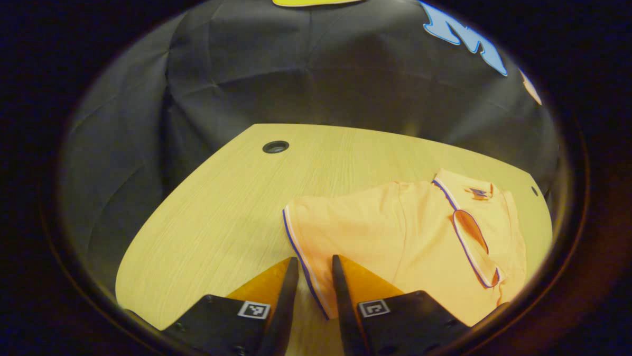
If you stretched a string from the spot at column 232, row 133 straight to the spot at column 419, row 242, how long would it be?
59.3 centimeters.
How much distance lies between the spot at column 260, row 80 and the spot at column 360, row 257, point to point?
50.0 centimeters.
How far does the spot at column 360, row 257 lie from the point of view of this shot?
14.7 centimeters.
Give the depth of the spot at column 260, row 80 relative to the camera.
37.8 centimeters.
distance from camera to the spot at column 232, row 133?
50.8 centimeters.
Measure how far the spot at column 406, row 220 and the spot at column 355, row 209 are from each other.
6.8 centimeters.
